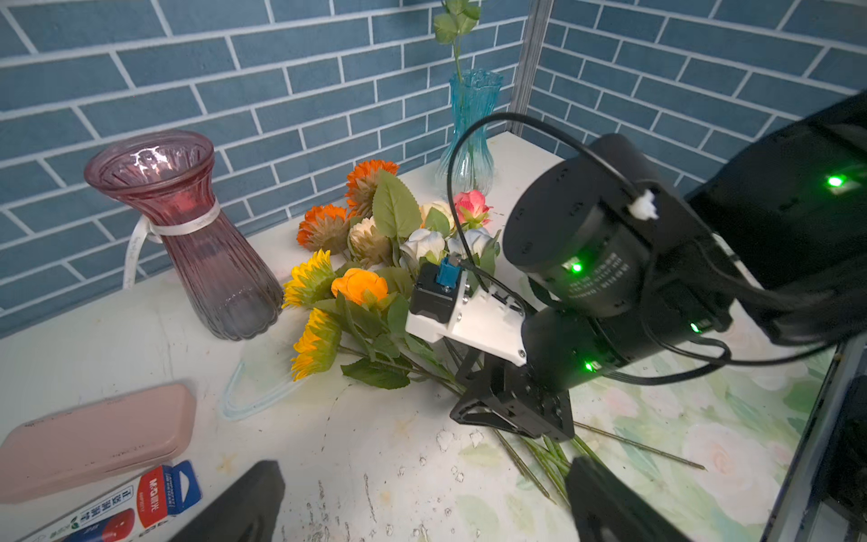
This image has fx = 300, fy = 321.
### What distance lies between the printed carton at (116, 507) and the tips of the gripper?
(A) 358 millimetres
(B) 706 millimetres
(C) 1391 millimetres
A

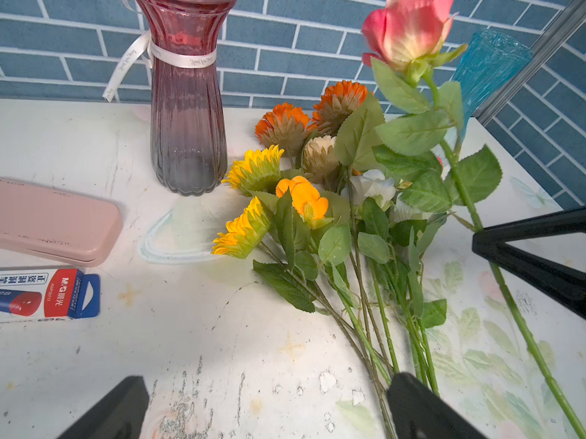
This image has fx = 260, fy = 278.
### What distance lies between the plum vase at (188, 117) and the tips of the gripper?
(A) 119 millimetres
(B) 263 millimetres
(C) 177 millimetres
B

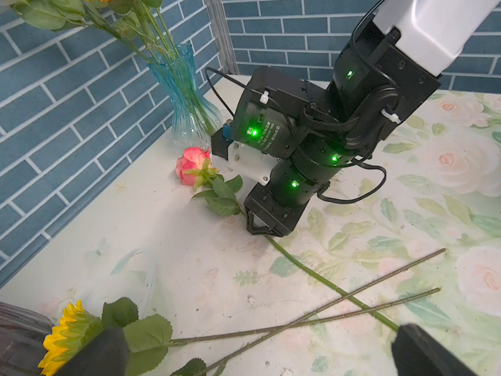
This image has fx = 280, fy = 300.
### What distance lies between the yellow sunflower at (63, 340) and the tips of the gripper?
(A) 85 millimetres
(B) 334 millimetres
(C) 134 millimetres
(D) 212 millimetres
B

